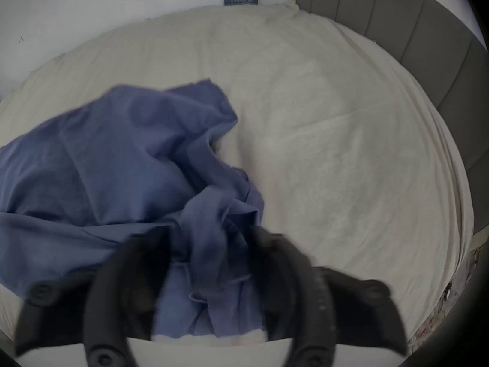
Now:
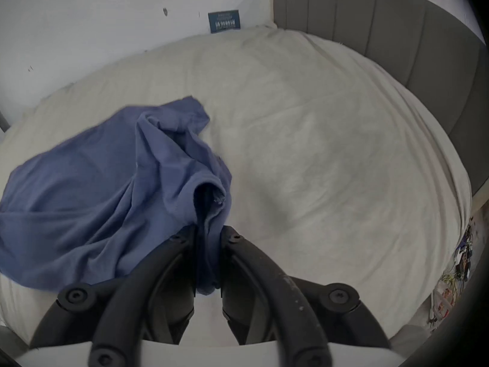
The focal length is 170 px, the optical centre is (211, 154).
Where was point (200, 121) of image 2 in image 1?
[225, 120]
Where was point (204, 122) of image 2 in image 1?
[231, 123]
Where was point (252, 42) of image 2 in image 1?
[277, 21]
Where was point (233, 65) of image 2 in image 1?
[260, 44]
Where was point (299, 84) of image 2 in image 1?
[341, 84]
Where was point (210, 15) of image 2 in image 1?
out of view
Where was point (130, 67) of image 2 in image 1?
[129, 35]
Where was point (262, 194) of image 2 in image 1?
[306, 240]
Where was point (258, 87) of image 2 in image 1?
[295, 79]
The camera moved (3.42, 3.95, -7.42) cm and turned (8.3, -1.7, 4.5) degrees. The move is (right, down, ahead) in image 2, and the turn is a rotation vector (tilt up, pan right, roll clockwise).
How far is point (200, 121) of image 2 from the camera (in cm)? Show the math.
Same point in image 1: (225, 120)
Lens distortion: small
With the camera's turn undone = (225, 120) rotated by (-8.3, 1.7, -4.5) degrees = (228, 144)
Parallax in x = 228 − 200 = 28 px
Pixels from centre = 228 − 211 = 17 px
Depth = (focal length × move right − pixels from centre × move ahead) ÷ parallax = (170 × 3.42 − 17 × (-7.42)) ÷ 28 = (581.4 − (-126.14)) ÷ 28 = 707.54 ÷ 28 = 25.3 cm
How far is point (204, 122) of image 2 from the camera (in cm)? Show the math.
Same point in image 1: (231, 123)
Lens distortion: small
With the camera's turn undone = (231, 123) rotated by (-8.3, 1.7, -4.5) degrees = (234, 146)
Parallax in x = 234 − 204 = 30 px
Pixels from centre = 234 − 211 = 23 px
Depth = (focal length × move right − pixels from centre × move ahead) ÷ parallax = (170 × 3.42 − 23 × (-7.42)) ÷ 30 = (581.4 − (-170.66)) ÷ 30 = 752.06 ÷ 30 = 25.1 cm
